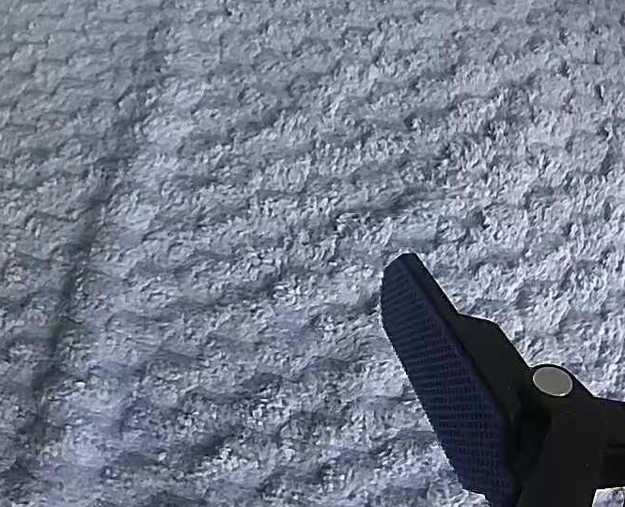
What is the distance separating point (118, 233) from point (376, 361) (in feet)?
0.47

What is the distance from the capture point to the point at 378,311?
0.27 meters

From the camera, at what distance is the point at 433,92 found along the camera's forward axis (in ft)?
1.03

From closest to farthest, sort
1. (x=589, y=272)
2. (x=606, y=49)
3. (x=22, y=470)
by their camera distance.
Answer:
(x=22, y=470)
(x=589, y=272)
(x=606, y=49)

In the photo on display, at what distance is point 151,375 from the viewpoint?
0.853 ft

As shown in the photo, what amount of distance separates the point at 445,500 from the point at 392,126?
19.5cm

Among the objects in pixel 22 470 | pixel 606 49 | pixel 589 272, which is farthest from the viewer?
pixel 606 49

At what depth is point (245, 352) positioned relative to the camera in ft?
0.87

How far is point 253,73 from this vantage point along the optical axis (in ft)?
1.06

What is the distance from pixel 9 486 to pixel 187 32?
0.28 metres

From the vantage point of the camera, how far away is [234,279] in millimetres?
279

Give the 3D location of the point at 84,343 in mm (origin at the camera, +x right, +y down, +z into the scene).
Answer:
(-105, 46, 258)

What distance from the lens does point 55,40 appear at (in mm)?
335

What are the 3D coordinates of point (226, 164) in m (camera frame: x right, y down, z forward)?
(-0.046, -0.047, 0.301)

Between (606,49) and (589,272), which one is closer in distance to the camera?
(589,272)

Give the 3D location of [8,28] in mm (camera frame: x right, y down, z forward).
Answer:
(-212, -155, 342)

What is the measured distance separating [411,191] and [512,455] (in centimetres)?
22.4

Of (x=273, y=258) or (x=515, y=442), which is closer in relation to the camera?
(x=515, y=442)

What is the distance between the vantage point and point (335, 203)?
29.2 cm

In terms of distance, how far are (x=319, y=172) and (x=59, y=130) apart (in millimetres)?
154

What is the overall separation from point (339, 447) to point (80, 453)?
0.12 m

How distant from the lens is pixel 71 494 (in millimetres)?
237
